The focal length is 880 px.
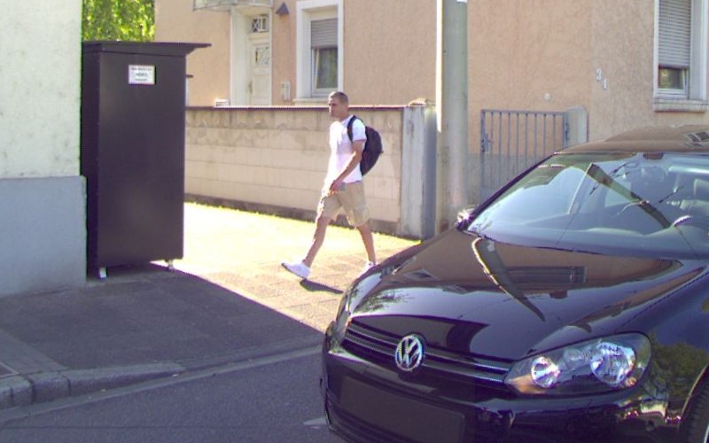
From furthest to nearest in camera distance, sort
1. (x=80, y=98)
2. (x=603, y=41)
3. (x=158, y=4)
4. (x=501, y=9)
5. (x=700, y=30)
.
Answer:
(x=158, y=4) → (x=700, y=30) → (x=501, y=9) → (x=603, y=41) → (x=80, y=98)

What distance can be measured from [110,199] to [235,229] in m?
2.98

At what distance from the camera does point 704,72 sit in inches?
572

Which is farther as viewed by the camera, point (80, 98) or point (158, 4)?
point (158, 4)

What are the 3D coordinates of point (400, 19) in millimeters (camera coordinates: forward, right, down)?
(14678, 767, -3274)

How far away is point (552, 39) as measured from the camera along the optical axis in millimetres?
12634

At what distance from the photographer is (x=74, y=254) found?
7078mm

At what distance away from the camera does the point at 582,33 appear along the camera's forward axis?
40.2 ft

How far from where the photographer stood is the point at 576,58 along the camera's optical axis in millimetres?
12367

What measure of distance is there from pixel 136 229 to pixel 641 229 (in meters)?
4.15

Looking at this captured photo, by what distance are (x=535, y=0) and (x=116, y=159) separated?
300 inches

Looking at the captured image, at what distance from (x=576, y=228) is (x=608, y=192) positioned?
11.2 inches

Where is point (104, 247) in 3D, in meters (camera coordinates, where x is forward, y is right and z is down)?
(7.38, -2.12, 0.21)

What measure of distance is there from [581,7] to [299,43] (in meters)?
6.08

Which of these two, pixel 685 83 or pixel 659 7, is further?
pixel 685 83

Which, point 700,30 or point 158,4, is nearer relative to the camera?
point 700,30

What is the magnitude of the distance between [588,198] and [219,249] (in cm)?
447

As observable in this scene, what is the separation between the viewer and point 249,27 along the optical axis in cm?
1820

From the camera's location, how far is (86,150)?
7.45 m

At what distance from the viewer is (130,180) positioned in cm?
752

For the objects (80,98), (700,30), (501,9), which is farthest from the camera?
(700,30)

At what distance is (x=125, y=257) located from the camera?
7.51 meters

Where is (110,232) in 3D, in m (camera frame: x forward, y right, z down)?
(7.37, -2.07, 0.10)
